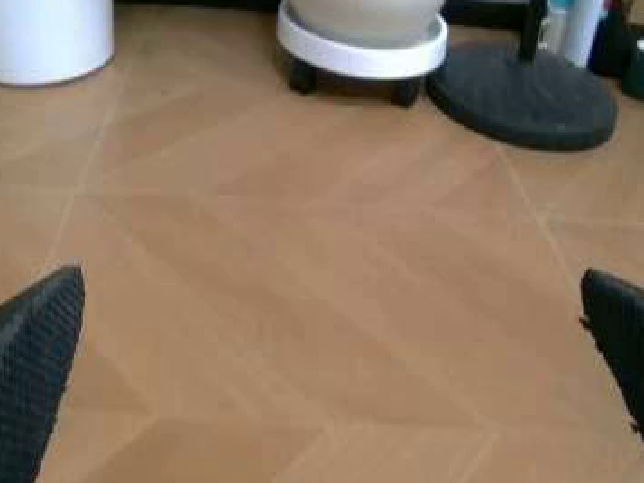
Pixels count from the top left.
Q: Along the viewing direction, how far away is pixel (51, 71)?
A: About 122.2 centimeters
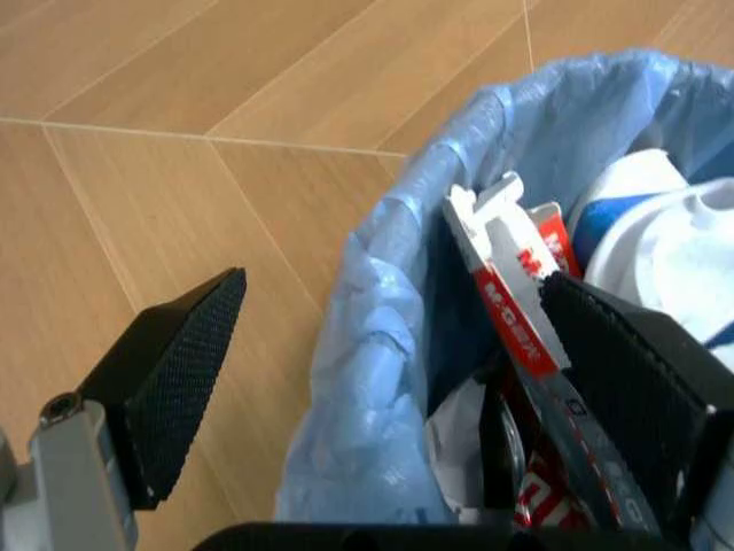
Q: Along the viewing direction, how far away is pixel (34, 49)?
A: About 48.7 centimeters
